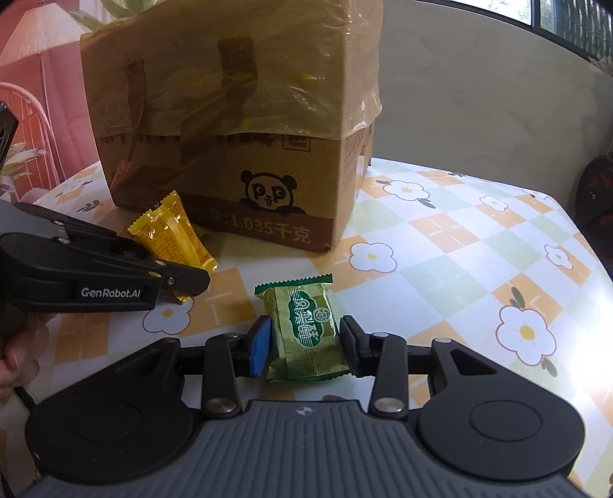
The photo places the table located at 441,249 at a depth of twenty-three centimetres.
Of the surface at 435,312 and the surface at 439,387, the one sitting further away is the surface at 435,312.
The z-distance from the camera to the surface at 502,126 is one hundred five centimetres.
Of the surface at 289,131 and the surface at 449,86, the camera is closer to the surface at 289,131.
Seen from the camera, the surface at 294,123 lies at a depth of seventeen centimetres.
By my estimate, the surface at 170,77 is seventeen centimetres from the camera.
Between the surface at 435,312 and the table located at 441,249, the distance is eight centimetres.
